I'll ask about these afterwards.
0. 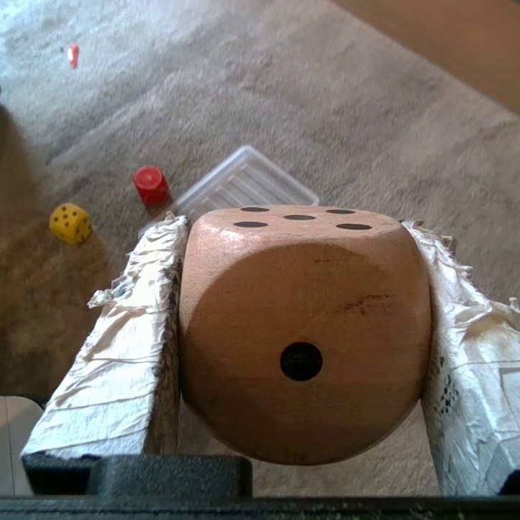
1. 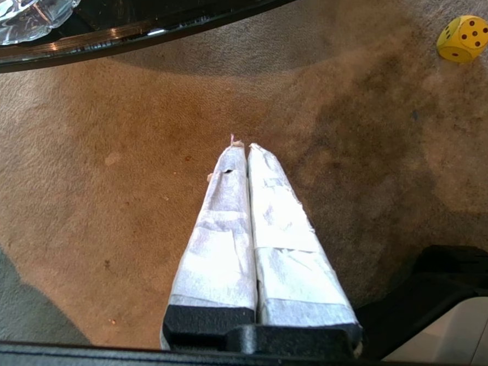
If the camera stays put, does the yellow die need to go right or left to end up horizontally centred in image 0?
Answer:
right
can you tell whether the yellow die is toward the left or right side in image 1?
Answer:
right
